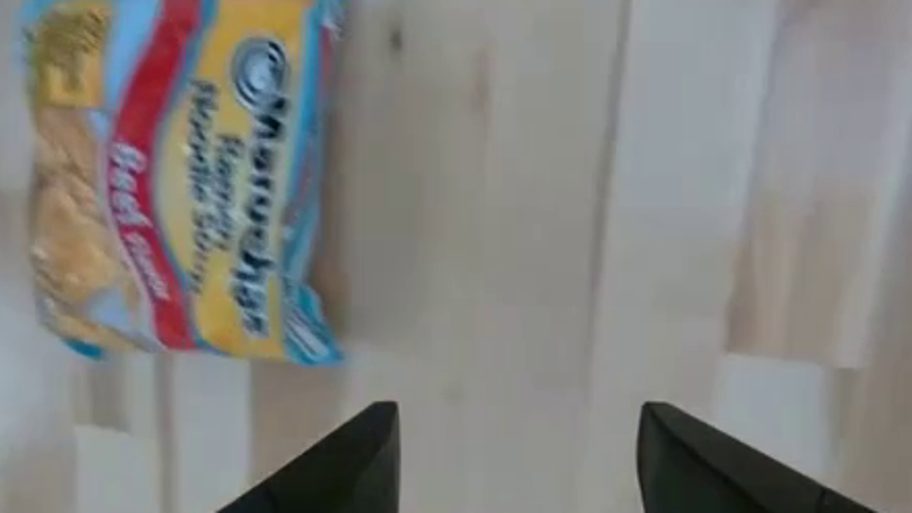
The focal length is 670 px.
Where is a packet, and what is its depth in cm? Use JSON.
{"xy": [176, 65], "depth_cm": 21.1}
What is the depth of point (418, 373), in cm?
25.3
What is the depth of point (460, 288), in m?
0.242
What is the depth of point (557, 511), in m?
0.252
